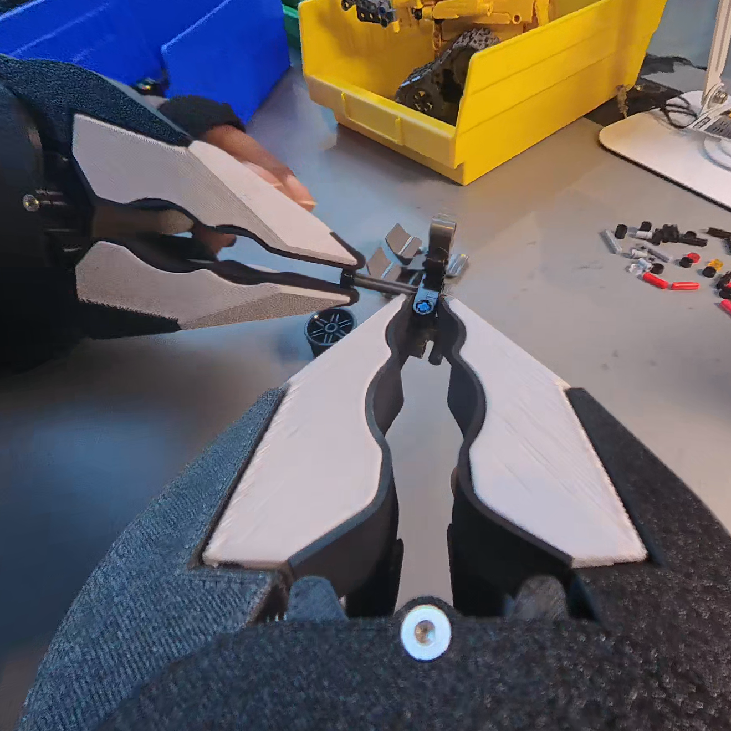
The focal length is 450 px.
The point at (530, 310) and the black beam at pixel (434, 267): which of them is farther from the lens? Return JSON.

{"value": "point at (530, 310)"}

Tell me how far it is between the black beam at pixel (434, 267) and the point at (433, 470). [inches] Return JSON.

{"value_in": 4.4}

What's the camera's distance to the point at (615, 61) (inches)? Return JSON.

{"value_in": 14.7}

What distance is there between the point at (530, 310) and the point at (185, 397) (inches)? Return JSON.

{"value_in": 8.3}

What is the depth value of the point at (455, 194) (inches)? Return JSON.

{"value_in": 14.0}

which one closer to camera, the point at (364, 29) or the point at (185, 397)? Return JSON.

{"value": "point at (185, 397)"}

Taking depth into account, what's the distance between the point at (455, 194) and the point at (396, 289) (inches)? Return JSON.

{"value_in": 9.6}

